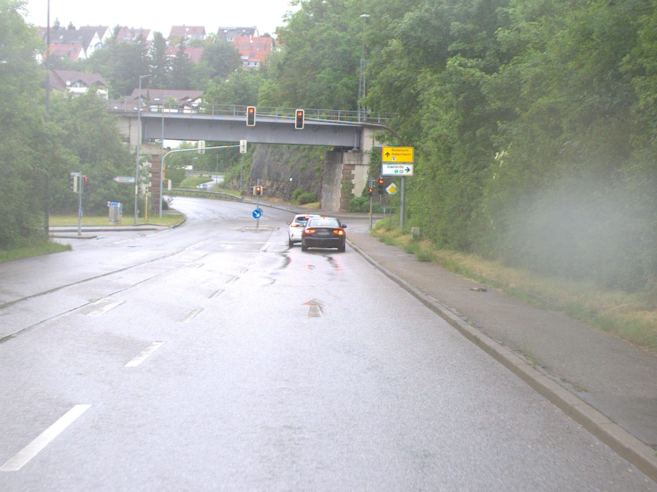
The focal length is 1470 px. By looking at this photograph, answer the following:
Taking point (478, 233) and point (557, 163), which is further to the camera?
point (478, 233)

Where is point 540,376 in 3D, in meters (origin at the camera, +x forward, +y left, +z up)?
(13.24, -1.91, -1.17)

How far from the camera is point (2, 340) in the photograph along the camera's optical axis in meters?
17.0

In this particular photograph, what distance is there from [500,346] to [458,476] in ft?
25.2

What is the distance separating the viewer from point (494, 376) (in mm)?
13863

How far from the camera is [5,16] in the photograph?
141 ft

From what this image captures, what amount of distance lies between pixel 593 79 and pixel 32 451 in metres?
21.1

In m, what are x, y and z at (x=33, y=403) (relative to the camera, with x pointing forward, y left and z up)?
(11.56, 2.32, -1.23)

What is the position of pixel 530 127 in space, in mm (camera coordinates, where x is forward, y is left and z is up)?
(39047, -5351, 3131)

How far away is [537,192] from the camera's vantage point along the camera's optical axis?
3646cm

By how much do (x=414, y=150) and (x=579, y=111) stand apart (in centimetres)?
4052

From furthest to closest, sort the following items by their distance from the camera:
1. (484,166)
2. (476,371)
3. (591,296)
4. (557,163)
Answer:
(484,166), (557,163), (591,296), (476,371)

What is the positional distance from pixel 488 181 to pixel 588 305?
23184 mm

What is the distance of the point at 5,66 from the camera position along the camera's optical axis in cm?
4591

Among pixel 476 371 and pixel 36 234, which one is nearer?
pixel 476 371

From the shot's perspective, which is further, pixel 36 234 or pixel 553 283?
pixel 36 234

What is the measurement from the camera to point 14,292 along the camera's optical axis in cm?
2607

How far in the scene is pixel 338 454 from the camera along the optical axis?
30.4ft

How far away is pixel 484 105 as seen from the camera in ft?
159

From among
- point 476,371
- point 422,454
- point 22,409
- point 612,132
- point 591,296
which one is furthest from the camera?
point 612,132

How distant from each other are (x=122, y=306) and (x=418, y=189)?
57.4 meters

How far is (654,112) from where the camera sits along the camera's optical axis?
27076 mm

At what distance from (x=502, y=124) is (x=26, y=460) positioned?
125 ft
